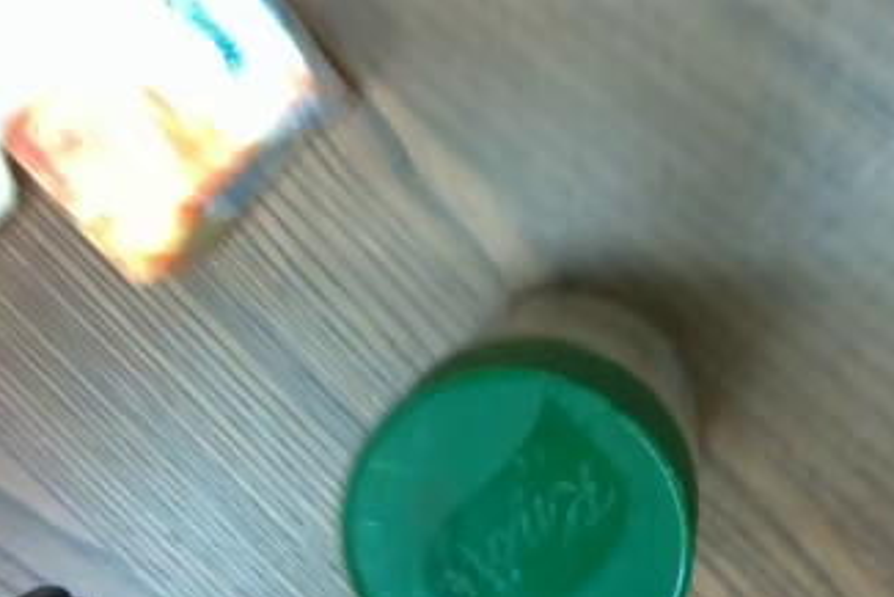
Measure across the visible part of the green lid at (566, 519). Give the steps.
Physical size ~ 6.3 cm
Endpoints: (345, 519), (694, 519)
Size in the image = 694 - 345 = 349 px
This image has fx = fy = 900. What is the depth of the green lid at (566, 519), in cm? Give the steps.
Distance = focal length * physical size / size in the image = 900 * 6.3 / 349 = 16.2 cm
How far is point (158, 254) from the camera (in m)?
0.227
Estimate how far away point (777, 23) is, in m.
0.218
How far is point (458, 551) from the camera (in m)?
0.162
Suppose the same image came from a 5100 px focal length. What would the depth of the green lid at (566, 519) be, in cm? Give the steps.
Distance = focal length * physical size / size in the image = 5100 * 6.3 / 349 = 92.1 cm
